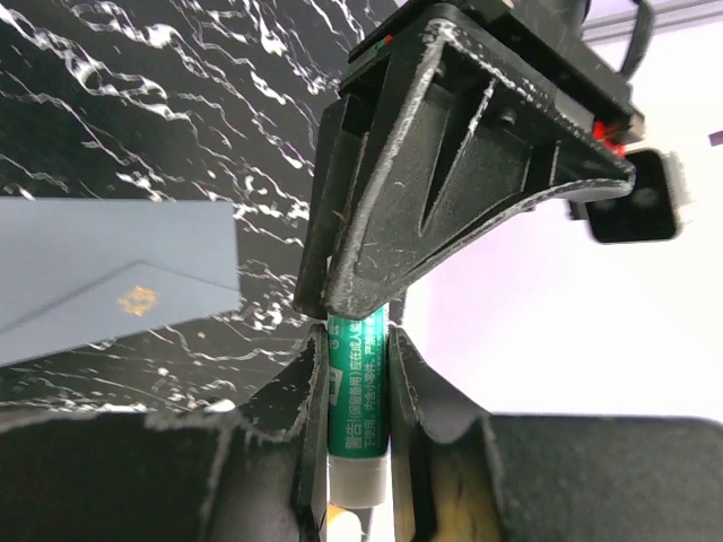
Looking at the point at column 34, row 77 and the point at column 132, row 253, what sits nearer the lens is the point at column 34, row 77.
In the comparison between the point at column 372, row 408 and the point at column 97, row 391, the closer to the camera is the point at column 372, row 408.
Looking at the point at column 418, row 132 and the point at column 290, row 234, the one further back is the point at column 290, row 234.
The range from the camera to the point at column 517, row 211 is 14.4 cm.
